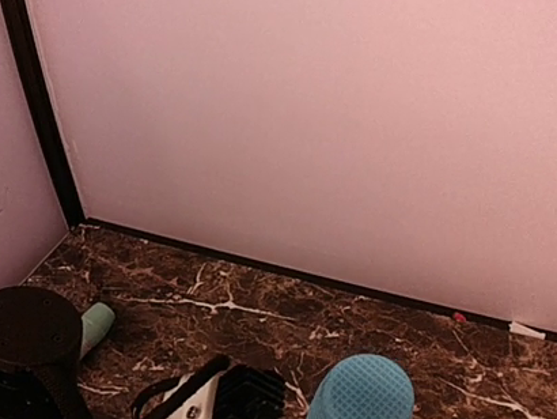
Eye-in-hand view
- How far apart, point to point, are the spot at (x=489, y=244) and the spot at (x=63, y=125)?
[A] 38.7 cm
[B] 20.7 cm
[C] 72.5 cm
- [C] 72.5 cm
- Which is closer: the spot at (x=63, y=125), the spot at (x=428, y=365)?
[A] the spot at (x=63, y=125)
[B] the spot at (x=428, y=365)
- [B] the spot at (x=428, y=365)
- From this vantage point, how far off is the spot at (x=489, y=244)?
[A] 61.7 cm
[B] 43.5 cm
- [A] 61.7 cm
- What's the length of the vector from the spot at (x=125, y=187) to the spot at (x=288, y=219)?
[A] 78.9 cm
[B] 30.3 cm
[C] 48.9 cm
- [B] 30.3 cm
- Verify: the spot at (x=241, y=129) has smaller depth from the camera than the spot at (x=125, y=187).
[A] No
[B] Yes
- [B] Yes
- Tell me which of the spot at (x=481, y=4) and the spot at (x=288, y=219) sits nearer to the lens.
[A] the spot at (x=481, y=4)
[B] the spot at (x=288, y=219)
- [A] the spot at (x=481, y=4)
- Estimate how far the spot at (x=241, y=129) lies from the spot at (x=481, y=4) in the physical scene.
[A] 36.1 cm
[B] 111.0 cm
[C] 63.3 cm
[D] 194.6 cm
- [A] 36.1 cm
